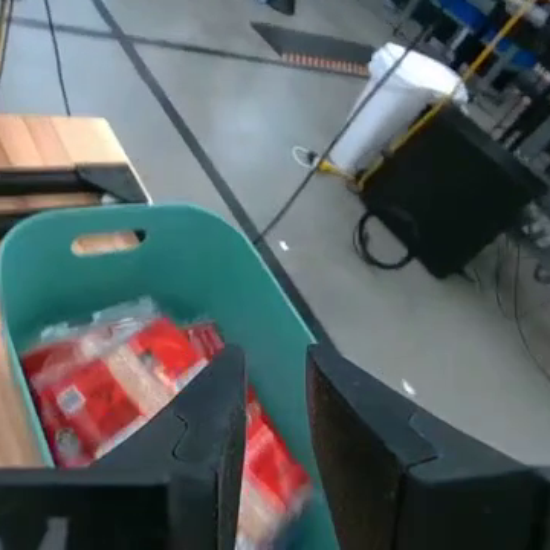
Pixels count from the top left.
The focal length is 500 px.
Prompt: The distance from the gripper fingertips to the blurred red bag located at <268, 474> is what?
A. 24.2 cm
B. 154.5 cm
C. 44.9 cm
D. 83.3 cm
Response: A.

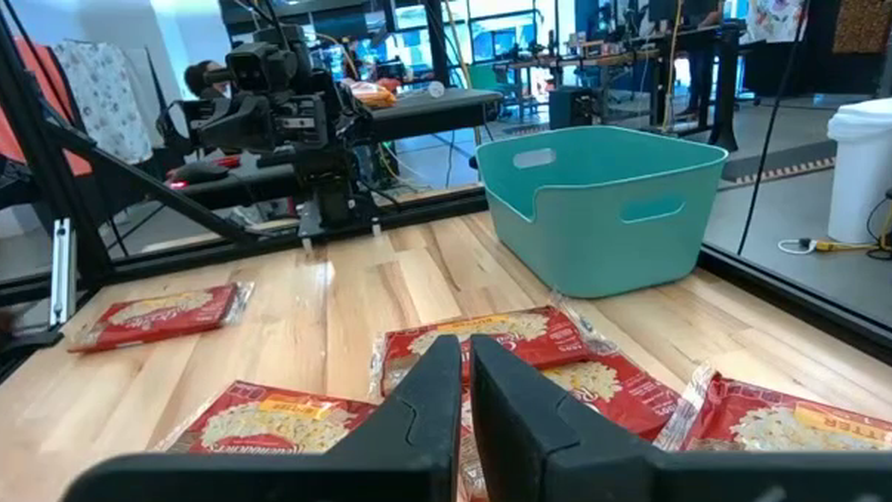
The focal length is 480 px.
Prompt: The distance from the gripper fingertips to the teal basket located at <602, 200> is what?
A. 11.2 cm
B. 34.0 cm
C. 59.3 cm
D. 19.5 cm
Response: B.

